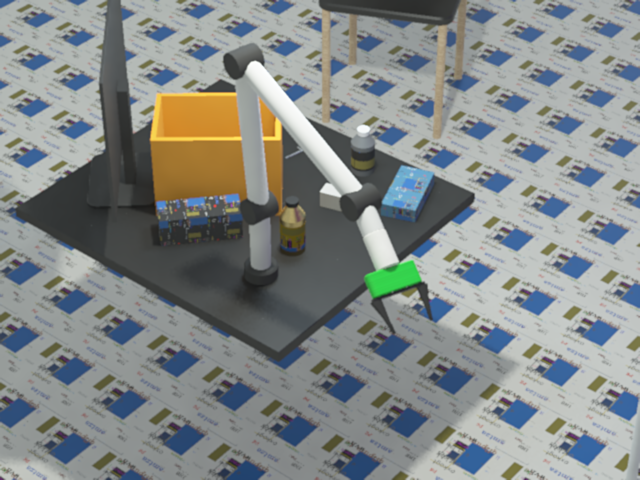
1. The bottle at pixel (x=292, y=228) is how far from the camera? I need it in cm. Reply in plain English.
It's about 363 cm away.
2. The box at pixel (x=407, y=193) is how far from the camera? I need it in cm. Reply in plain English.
It's about 381 cm away.
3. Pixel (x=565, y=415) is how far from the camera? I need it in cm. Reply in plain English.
It's about 423 cm away.
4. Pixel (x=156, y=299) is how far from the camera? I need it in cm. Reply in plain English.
It's about 461 cm away.
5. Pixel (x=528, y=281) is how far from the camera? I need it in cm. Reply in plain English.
It's about 467 cm away.
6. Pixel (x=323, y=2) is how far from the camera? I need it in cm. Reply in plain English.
It's about 505 cm away.
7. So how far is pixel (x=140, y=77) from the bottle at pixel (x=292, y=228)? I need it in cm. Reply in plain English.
Roughly 208 cm in a straight line.
